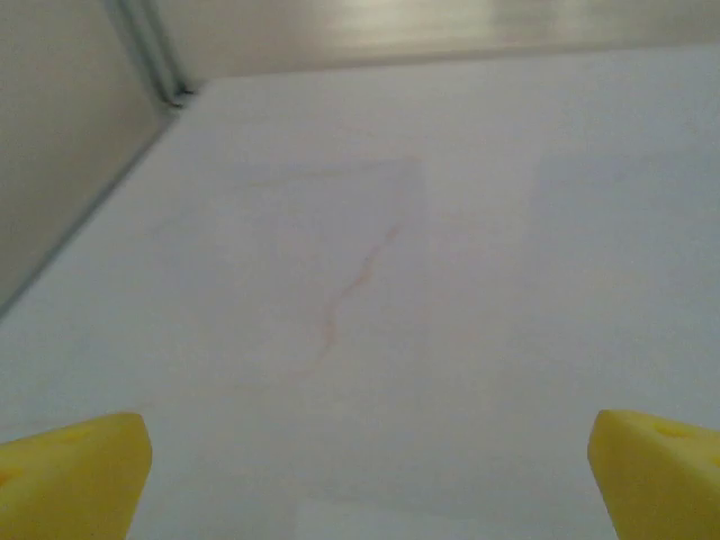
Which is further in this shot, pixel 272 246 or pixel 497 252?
pixel 272 246

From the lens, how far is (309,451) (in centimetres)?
16.6

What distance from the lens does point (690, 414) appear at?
158mm

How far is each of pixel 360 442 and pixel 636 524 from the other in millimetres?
103

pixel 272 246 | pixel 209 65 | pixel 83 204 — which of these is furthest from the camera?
pixel 209 65

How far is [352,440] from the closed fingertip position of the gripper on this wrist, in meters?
0.08

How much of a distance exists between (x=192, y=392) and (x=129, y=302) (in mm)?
76

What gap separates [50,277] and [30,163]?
128 millimetres

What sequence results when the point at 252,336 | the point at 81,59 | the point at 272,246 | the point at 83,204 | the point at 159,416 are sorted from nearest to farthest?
1. the point at 159,416
2. the point at 252,336
3. the point at 272,246
4. the point at 83,204
5. the point at 81,59

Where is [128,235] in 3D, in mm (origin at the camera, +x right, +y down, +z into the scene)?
(-147, -21, 280)

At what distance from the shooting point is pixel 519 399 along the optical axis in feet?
0.56

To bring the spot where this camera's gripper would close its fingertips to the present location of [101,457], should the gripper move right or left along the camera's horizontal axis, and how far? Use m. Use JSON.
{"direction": "left", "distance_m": 0.048}

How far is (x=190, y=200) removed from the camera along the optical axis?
11.74 inches

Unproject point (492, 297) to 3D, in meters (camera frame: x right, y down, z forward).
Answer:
(0.062, 0.013, 0.207)

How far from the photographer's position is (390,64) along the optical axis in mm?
423

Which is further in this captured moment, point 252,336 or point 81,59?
point 81,59

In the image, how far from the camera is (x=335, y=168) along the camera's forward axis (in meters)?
0.30

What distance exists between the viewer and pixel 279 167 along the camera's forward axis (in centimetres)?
31.4

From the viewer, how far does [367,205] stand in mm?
270

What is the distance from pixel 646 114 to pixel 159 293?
334 millimetres

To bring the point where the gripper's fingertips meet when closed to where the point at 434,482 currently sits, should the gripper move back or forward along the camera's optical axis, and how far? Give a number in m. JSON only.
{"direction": "forward", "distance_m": 0.059}

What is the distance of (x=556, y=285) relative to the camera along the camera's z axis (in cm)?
20.7

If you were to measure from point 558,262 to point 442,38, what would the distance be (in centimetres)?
28.2

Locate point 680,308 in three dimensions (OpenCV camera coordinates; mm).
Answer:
(138, 17, 189)

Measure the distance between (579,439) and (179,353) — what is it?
0.17 m

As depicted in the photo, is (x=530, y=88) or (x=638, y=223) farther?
(x=530, y=88)

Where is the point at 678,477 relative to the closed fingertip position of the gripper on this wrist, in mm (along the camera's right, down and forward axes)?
(48, -3, -26)
